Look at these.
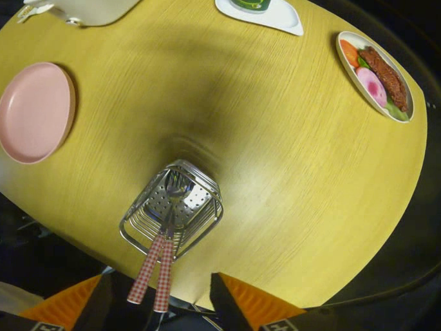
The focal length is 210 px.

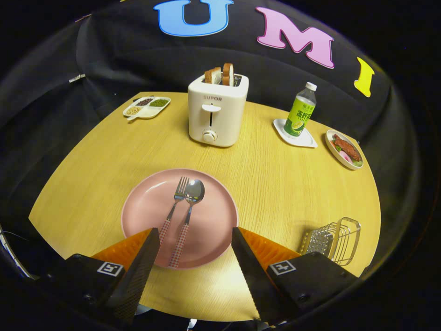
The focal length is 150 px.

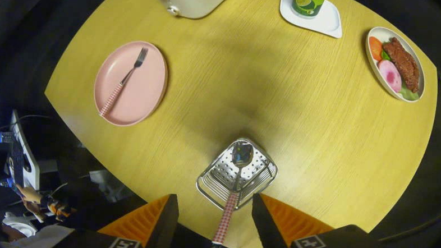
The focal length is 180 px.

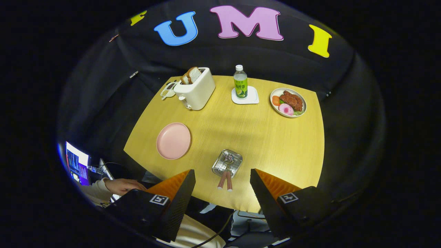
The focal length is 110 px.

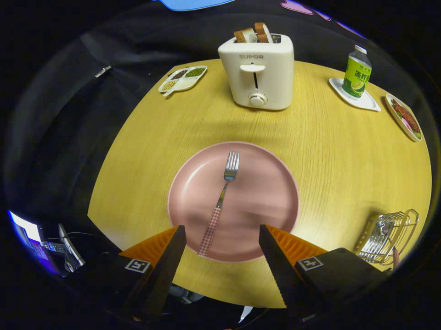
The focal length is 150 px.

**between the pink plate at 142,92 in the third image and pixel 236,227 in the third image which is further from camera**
pink plate at 142,92 in the third image

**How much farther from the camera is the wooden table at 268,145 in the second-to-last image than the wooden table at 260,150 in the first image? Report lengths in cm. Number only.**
15.0

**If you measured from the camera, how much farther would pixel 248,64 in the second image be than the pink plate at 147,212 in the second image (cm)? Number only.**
24.4

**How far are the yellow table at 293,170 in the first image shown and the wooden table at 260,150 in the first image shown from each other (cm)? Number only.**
5.5

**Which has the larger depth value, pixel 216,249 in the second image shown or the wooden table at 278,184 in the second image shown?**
wooden table at 278,184 in the second image shown

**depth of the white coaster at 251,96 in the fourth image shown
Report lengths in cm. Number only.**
55.2

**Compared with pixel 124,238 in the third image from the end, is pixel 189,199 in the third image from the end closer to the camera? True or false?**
false

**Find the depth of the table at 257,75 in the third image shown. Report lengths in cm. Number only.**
32.2

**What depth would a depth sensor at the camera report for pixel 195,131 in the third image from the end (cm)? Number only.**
33.9

